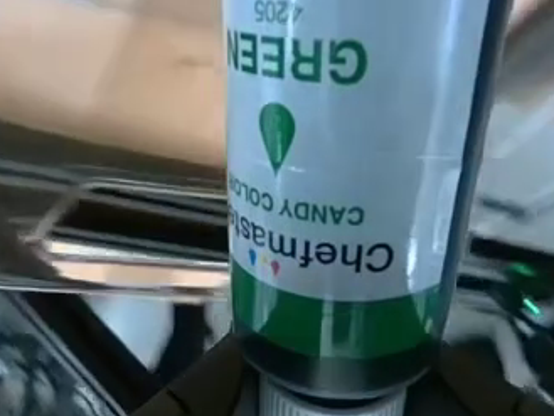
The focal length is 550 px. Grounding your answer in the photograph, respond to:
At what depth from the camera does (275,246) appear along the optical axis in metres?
0.08

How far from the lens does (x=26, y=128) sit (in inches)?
10.10

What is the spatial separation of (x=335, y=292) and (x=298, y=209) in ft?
0.04

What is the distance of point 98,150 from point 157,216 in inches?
2.31

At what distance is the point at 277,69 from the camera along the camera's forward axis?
0.07 metres

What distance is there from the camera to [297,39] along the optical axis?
6.4 centimetres

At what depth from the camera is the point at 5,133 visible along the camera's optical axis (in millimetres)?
253

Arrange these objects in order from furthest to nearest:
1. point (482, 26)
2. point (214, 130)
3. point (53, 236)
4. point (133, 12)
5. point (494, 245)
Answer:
point (494, 245), point (53, 236), point (214, 130), point (133, 12), point (482, 26)

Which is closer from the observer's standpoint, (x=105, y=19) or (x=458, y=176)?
(x=458, y=176)

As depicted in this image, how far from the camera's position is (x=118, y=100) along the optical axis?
9.68 inches

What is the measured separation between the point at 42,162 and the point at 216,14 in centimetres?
11.5

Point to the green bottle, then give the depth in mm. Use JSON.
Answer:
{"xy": [356, 179], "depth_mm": 71}

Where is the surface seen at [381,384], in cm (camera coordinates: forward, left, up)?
(7.9, -1.6, -2.6)

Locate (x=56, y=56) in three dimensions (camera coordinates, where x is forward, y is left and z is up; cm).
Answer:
(22.1, 8.8, 6.0)

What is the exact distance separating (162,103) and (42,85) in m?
0.05

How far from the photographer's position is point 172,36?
21.8cm

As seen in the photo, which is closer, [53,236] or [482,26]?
[482,26]

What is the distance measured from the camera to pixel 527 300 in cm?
45.5
